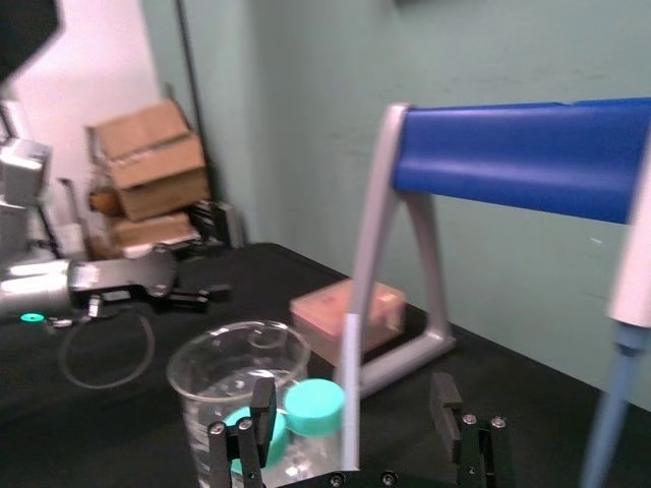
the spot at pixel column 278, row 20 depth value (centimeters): 114
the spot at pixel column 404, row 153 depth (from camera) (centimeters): 34
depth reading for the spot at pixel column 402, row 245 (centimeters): 96
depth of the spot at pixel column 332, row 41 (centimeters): 97
